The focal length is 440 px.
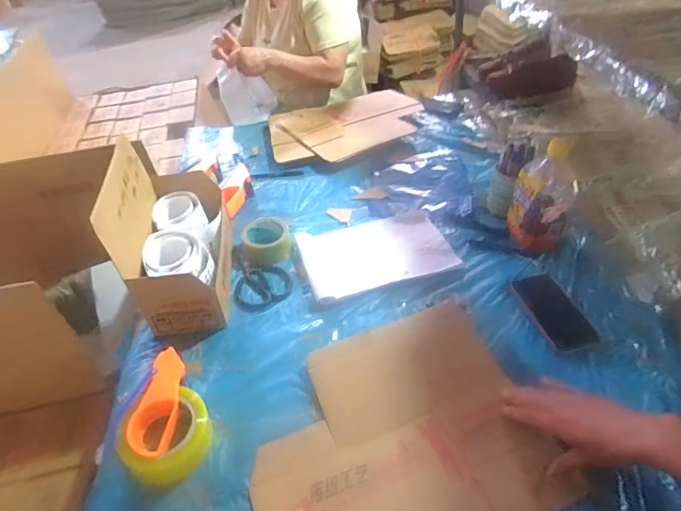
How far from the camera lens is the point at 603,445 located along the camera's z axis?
0.49 m

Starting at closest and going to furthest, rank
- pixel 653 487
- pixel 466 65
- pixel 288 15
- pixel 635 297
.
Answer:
pixel 653 487 < pixel 635 297 < pixel 288 15 < pixel 466 65

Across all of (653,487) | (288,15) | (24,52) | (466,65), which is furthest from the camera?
(24,52)

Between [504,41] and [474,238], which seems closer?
[474,238]

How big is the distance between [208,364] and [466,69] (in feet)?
4.40

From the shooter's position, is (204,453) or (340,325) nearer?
(204,453)

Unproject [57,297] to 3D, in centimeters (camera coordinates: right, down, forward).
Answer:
(-65.9, 9.8, 103.6)

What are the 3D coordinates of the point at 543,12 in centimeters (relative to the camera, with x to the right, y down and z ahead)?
(49.0, -58.8, 107.3)

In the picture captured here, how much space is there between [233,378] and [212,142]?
89.0cm

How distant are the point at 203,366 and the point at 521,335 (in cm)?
51.4

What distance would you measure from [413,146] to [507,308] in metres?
0.60

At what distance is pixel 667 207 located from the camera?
3.304 ft

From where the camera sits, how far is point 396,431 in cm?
61.7

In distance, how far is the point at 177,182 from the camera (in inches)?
35.39

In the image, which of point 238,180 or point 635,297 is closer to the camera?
point 635,297

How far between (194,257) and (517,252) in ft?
1.98

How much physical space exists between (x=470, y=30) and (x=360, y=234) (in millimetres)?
2123

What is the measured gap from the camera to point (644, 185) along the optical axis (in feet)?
3.44

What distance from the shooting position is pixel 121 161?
73.7cm

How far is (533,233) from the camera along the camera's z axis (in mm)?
848

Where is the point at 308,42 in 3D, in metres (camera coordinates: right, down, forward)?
(-0.101, -0.680, 1.421)

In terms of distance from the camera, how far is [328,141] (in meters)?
1.22

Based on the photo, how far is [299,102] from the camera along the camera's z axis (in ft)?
5.14
